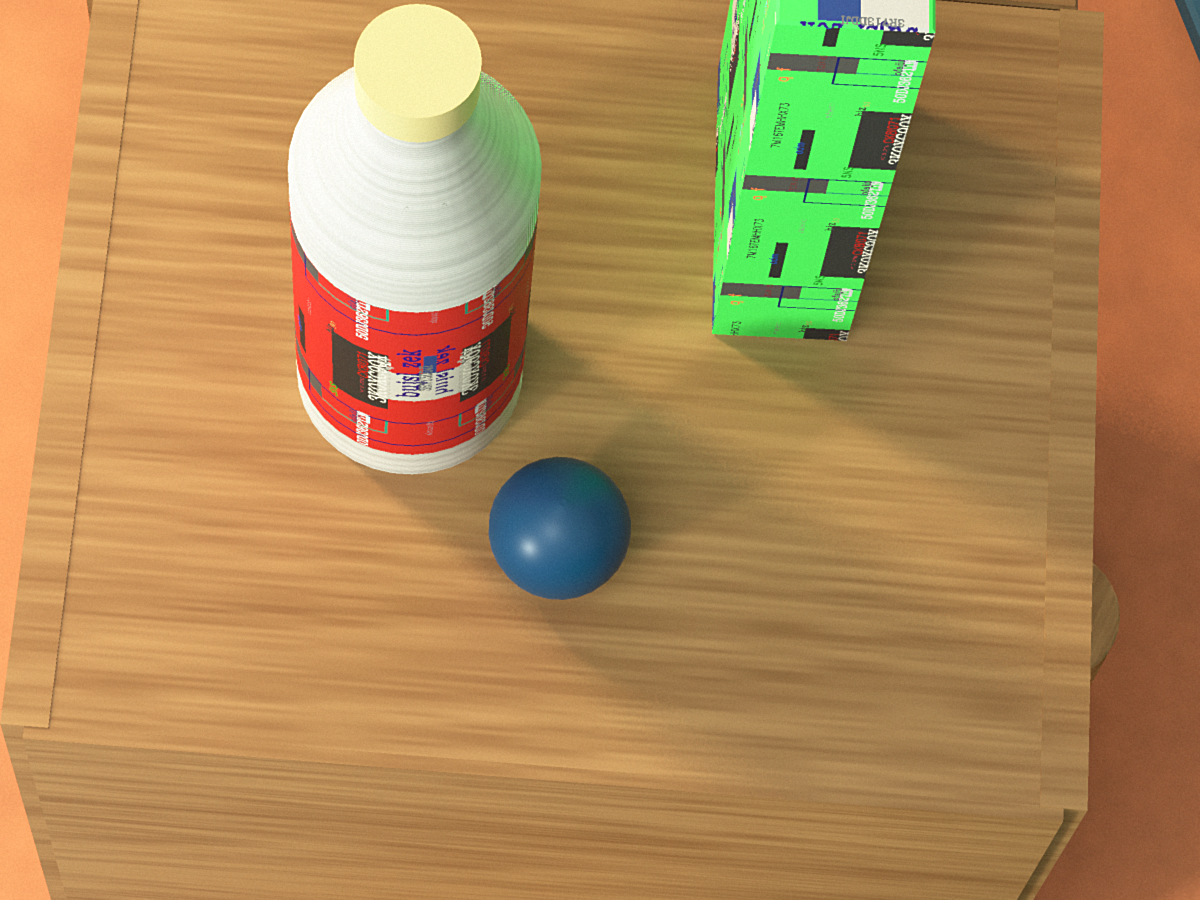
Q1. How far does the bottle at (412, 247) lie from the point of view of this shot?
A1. 956 millimeters

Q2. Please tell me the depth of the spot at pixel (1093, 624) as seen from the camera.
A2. 1326 millimeters

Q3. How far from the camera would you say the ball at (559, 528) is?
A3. 1042 millimeters

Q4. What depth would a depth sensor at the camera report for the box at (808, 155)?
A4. 997 millimeters

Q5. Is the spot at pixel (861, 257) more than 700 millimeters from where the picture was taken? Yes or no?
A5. yes

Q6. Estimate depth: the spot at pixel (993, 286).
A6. 1116 millimeters

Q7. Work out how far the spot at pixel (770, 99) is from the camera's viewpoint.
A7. 968 millimeters

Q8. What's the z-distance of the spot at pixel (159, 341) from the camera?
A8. 1096 millimeters

